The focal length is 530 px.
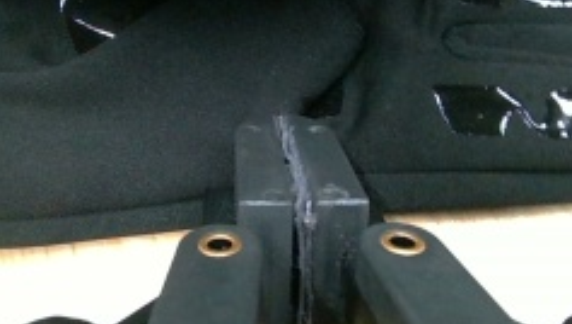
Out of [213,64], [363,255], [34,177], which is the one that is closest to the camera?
[363,255]

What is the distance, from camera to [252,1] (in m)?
0.152

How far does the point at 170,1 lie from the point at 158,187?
6.0cm

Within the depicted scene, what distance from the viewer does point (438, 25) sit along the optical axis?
5.98 inches

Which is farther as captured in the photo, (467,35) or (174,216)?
(467,35)

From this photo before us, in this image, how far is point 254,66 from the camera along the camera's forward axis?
140 mm

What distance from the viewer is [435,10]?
0.508 feet

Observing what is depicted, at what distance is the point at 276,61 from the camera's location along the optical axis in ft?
0.461

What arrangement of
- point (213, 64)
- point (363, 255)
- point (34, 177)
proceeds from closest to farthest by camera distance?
1. point (363, 255)
2. point (34, 177)
3. point (213, 64)

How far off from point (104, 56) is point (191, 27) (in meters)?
0.026

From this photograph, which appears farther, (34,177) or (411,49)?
(411,49)

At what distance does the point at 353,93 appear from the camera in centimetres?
14.1

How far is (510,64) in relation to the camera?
14.4 cm

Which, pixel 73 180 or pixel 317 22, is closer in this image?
pixel 73 180

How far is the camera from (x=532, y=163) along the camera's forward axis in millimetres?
130

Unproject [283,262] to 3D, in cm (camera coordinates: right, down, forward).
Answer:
(-0.1, 1.5, 7.9)

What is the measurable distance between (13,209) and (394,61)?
0.340 feet

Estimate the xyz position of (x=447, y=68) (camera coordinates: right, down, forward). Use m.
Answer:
(0.042, -0.025, 0.142)

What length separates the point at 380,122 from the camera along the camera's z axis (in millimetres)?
132

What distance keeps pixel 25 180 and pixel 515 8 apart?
142mm

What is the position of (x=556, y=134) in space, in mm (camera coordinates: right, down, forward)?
(65, -7, 133)

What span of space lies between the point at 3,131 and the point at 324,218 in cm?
9.0

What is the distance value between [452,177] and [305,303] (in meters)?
0.063
